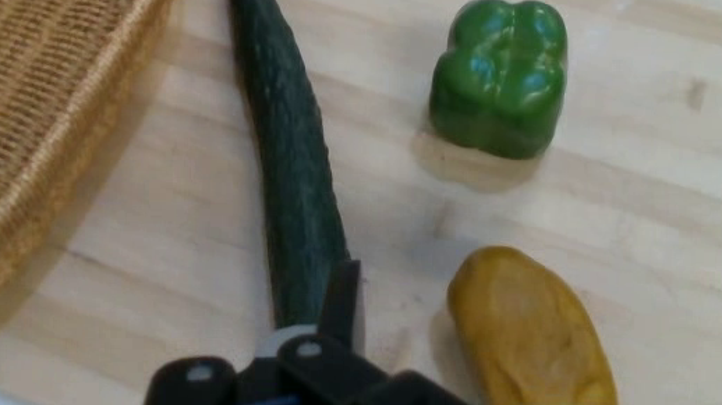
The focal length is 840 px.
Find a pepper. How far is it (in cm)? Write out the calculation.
Position in the image: (501, 75)
Endpoints: (437, 66), (565, 86)
Span in pixels = √((565 − 437)² + (86 − 66)²) = 130 px
True span ≈ 5.9 cm
Distance = focal length × true span ÷ span in pixels = 840 × 5.9 ÷ 130 = 38.1 cm
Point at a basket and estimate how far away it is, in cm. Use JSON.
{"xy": [28, 39], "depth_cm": 47.9}
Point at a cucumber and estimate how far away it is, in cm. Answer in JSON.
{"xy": [286, 138], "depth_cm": 41.0}
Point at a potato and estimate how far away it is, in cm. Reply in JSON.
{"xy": [530, 336], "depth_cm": 34.4}
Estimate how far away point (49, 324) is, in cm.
40.2
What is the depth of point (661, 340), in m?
0.390
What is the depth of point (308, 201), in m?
0.392
